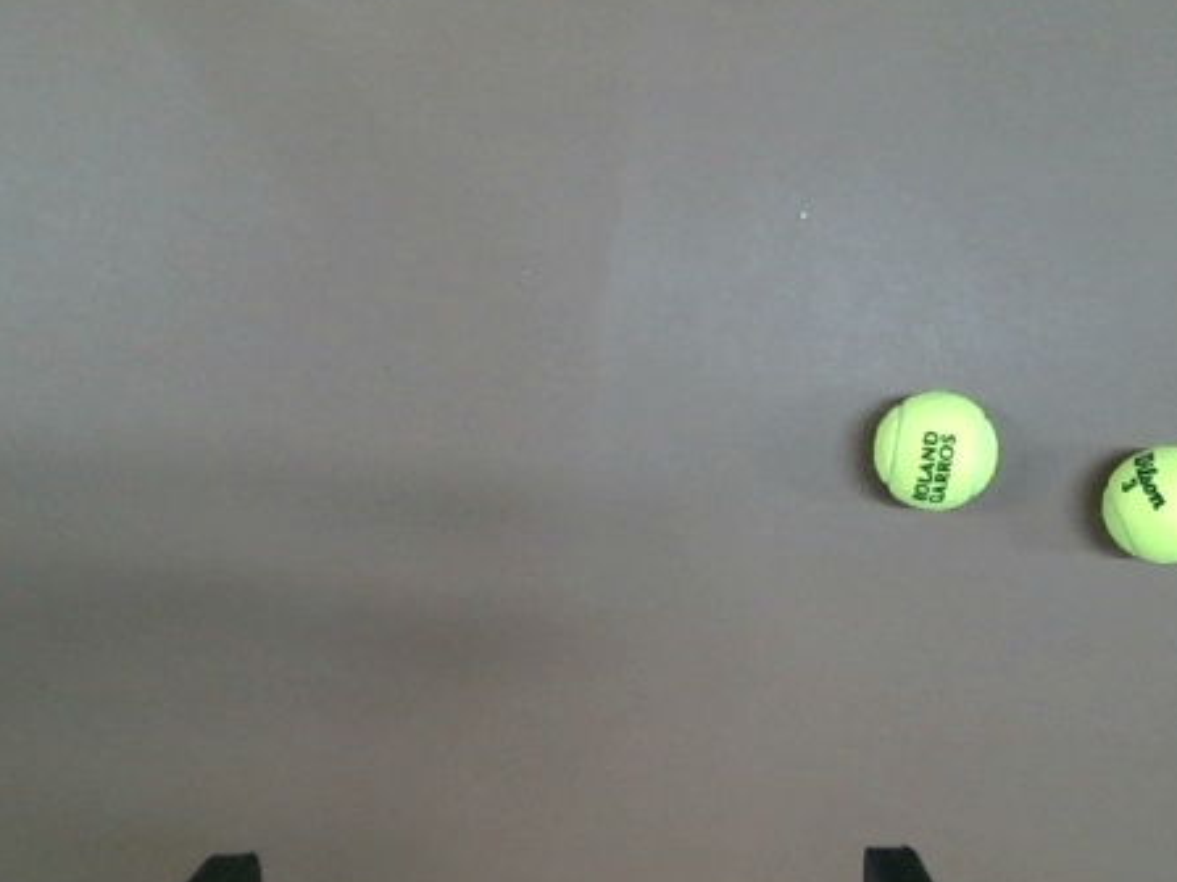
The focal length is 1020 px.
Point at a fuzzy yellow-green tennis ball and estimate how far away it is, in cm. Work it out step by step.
Position in the image: (933, 446)
Edge pixels: (875, 451), (996, 451)
Size in pixels = 996 - 875 = 121 px
True size ~ 6.6 cm
Distance = focal length * true size / size in pixels = 1020 * 6.6 / 121 = 55.6 cm
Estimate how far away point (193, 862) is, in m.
0.661
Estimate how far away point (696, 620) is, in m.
0.636
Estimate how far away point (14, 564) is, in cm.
64.4
